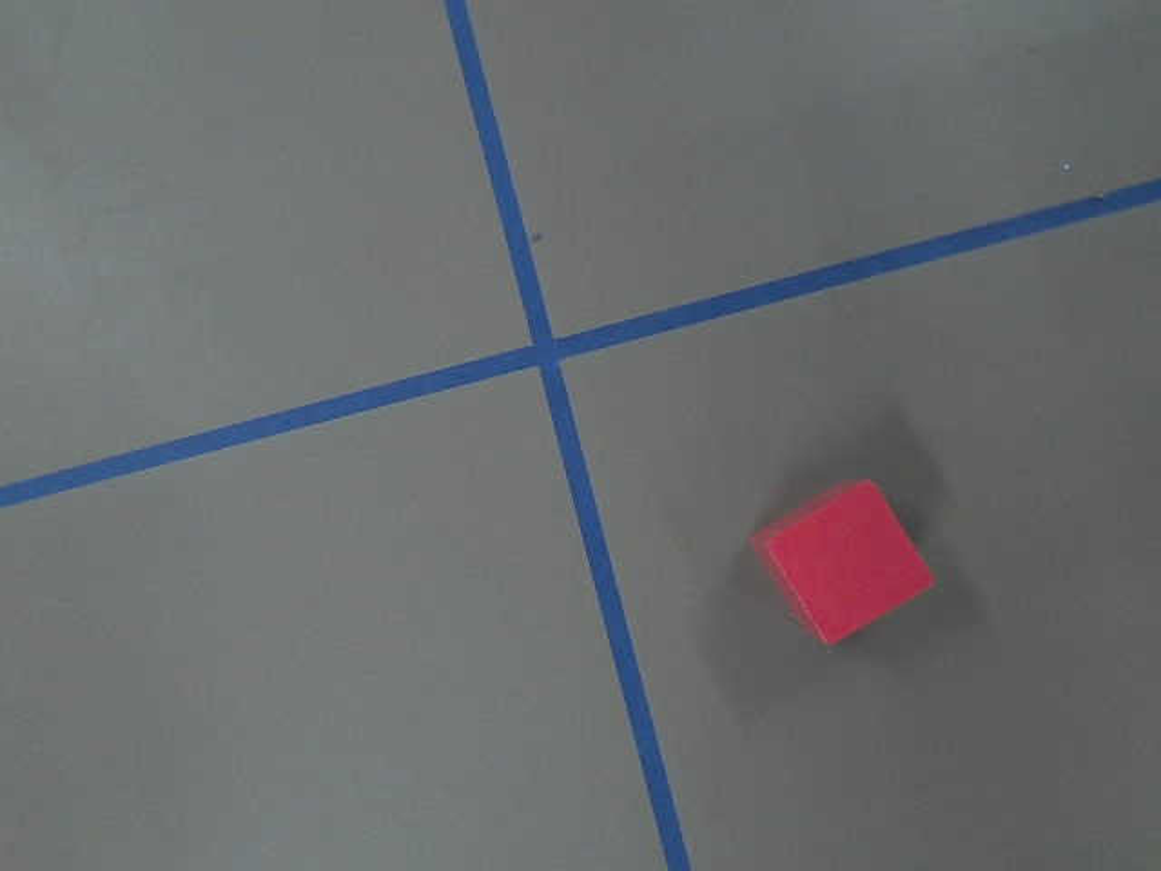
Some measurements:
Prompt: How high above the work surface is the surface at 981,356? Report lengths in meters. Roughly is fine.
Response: Its height is 0.00 m.

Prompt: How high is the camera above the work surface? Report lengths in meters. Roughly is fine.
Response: It's 0.40 m up.

